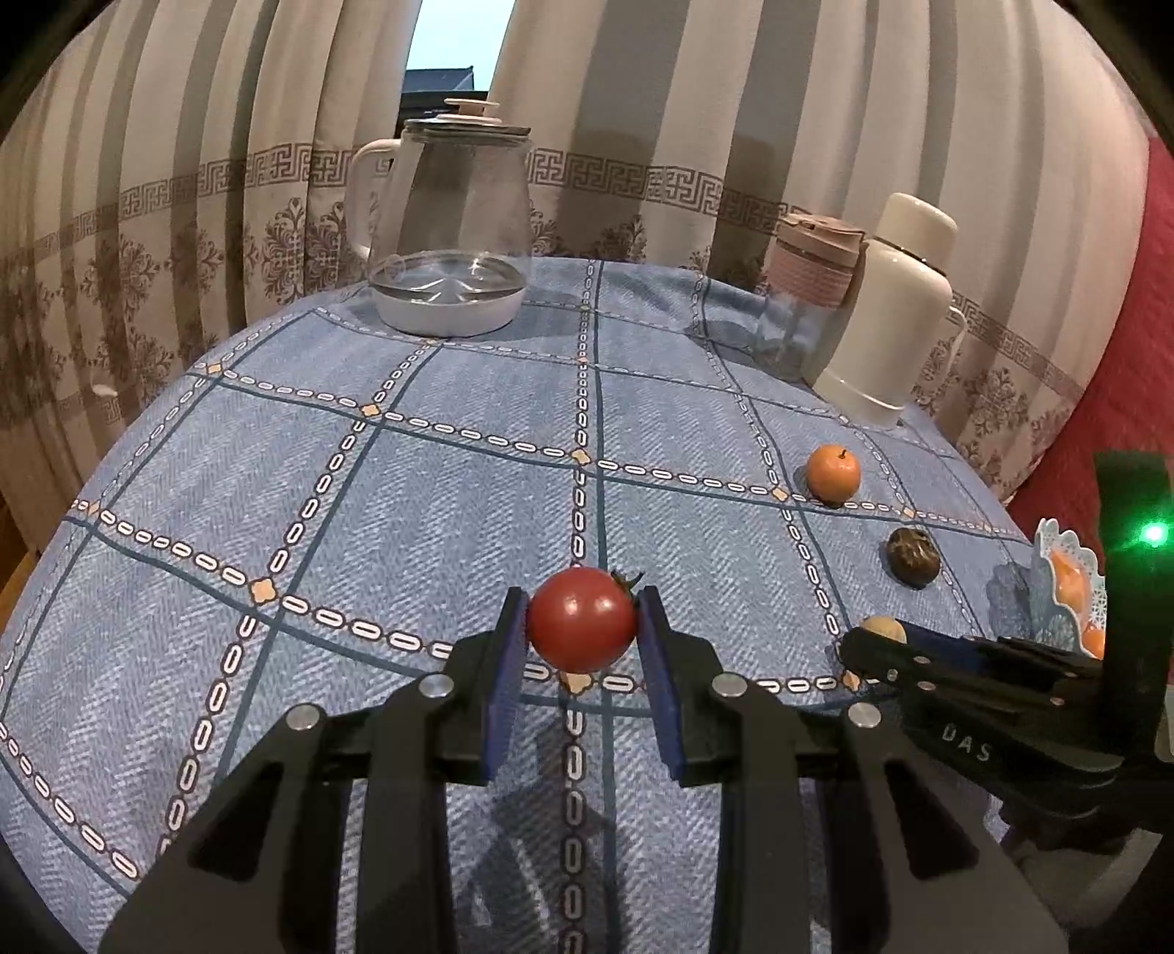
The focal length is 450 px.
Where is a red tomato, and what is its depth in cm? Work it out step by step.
Position in the image: (580, 617)
Opposite edges: (540, 586), (621, 653)
Size in pixels = sqrt((621 - 540)^2 + (653 - 586)^2) = 105 px
True size ≈ 2.8 cm
Distance from the camera = focal length * true size / size in pixels = 450 * 2.8 / 105 = 12.0 cm
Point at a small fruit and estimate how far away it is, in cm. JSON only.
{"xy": [833, 468], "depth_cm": 25.9}
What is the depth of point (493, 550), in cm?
19.2
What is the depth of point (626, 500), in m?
0.236
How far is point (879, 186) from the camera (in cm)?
41.3
